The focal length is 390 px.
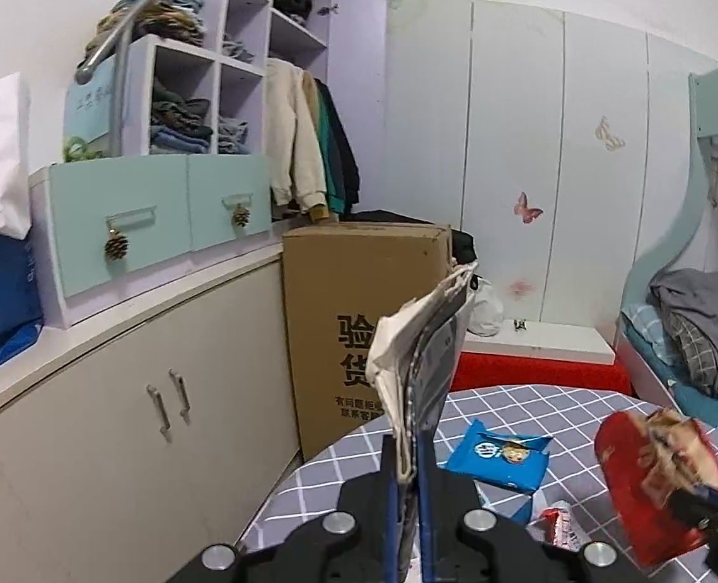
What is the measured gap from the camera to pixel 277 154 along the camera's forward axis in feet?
3.814

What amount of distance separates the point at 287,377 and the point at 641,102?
6.026 ft

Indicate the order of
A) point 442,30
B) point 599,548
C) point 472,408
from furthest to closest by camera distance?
point 442,30 → point 472,408 → point 599,548

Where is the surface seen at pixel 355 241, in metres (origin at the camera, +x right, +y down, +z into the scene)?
(-0.011, -0.133, 1.017)

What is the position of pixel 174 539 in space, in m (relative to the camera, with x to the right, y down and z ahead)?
(-0.432, 0.523, 0.658)

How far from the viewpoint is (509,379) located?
1.342 m

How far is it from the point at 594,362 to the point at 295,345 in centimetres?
110.3

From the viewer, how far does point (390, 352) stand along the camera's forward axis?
12.3cm

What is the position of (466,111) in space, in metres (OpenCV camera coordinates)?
(0.429, -0.783, 1.483)

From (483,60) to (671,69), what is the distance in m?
0.905

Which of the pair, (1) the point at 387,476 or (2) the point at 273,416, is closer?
(1) the point at 387,476

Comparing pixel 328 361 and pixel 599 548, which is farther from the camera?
pixel 328 361

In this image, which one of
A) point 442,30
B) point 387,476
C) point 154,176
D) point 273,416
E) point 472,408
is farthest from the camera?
point 442,30

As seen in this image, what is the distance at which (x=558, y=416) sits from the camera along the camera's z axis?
1.310 ft

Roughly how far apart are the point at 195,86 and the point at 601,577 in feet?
3.848

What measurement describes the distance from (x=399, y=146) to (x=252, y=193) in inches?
30.44

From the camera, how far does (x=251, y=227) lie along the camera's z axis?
111.4 centimetres

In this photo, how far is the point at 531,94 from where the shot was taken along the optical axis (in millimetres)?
1380

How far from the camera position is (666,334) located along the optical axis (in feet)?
3.683

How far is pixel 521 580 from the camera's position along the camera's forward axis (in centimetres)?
5.0

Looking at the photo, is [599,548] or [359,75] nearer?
[599,548]

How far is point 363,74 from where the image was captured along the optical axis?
1.489m

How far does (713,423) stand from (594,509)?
0.900 meters
